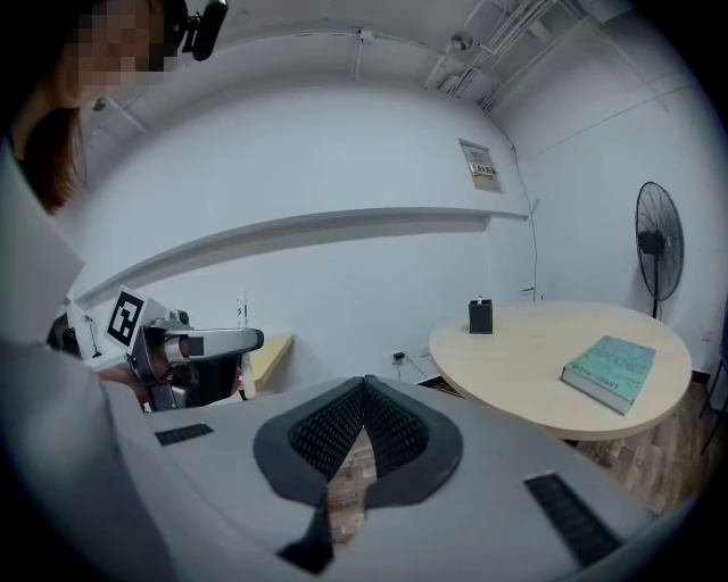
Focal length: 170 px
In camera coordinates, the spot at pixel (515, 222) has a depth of 1362 mm.
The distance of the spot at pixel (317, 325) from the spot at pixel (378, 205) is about 897 mm.
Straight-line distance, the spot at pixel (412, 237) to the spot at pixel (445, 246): 307 mm.
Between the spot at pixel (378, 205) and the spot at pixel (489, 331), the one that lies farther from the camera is the spot at pixel (378, 205).
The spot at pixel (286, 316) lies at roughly 1098 mm from the camera.
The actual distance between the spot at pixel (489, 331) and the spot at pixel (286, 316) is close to 1143 mm.
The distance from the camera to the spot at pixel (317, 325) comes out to 1141 mm.
